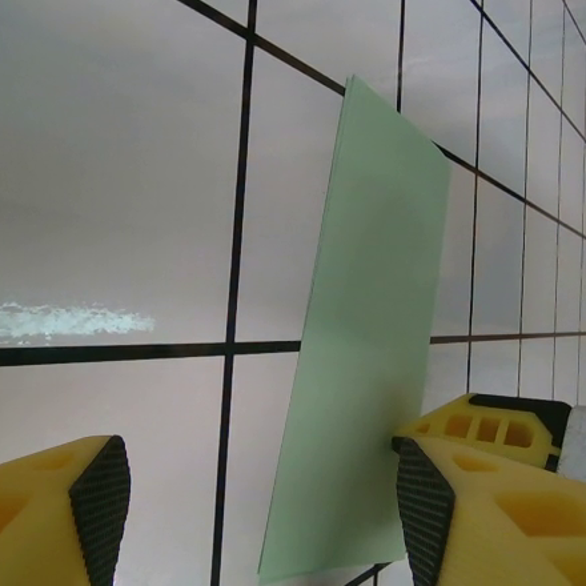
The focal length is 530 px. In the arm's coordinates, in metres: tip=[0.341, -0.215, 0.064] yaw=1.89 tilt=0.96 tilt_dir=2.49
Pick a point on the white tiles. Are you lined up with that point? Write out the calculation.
White tiles: pixel (32, 187)
Where the gripper would land if lowered straight down: (95, 411)
Error right in the image ≈ -0.017 m
Error up in the image ≈ 0.054 m
Image right, in the arm's axes = (cos(yaw), sin(yaw)) = (cos(1.89), sin(1.89)) = (-0.314, 0.949)
Image up, in the arm's axes = (-sin(yaw), cos(yaw)) = (-0.949, -0.314)
Move = error right × image right + error up × image up = -0.017 × (-0.314, 0.949) + 0.054 × (-0.949, -0.314) = (-0.046, -0.033) m
New position = tip + move = (0.341, -0.215) + (-0.046, -0.033) = (0.295, -0.248) m
Distance to move = √((-0.046)² + (-0.033)²) = 0.057 m
Lined up (within 0.02 m)? 0.057 ≥ 0.02, so no
